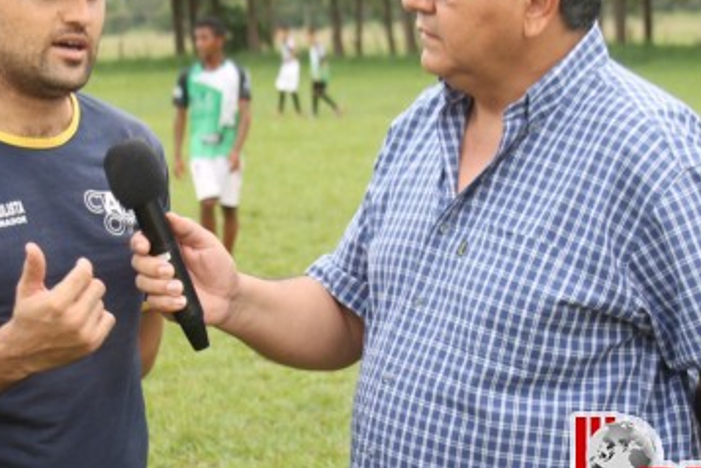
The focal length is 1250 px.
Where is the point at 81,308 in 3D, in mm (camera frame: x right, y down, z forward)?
(-483, 134, 2225)

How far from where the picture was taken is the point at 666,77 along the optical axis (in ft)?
112

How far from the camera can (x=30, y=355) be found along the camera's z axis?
229cm

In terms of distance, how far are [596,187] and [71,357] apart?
3.37ft

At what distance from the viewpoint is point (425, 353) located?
251cm

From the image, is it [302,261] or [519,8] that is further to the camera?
[302,261]

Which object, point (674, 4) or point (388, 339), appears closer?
point (388, 339)

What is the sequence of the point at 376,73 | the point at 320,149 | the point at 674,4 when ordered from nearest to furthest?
the point at 320,149 < the point at 376,73 < the point at 674,4

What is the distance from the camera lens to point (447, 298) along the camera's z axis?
2484mm

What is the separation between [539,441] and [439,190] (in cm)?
55

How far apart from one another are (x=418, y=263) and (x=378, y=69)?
39.0 metres

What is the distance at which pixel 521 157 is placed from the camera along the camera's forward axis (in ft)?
8.11

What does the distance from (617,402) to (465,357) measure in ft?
0.96

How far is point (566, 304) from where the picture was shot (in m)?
2.34

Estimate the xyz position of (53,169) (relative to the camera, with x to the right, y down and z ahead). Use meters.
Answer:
(-0.65, -0.14, 2.70)

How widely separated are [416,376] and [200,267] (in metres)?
0.57

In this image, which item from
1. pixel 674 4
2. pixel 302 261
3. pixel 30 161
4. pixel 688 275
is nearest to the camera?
pixel 688 275

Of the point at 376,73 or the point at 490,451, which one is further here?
the point at 376,73

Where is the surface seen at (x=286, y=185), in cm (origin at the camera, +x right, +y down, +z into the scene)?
(-76, -58, 1482)

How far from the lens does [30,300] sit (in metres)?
2.20

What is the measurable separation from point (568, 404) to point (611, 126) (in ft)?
1.72

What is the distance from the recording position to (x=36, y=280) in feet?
7.22

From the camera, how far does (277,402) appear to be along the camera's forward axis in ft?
22.6
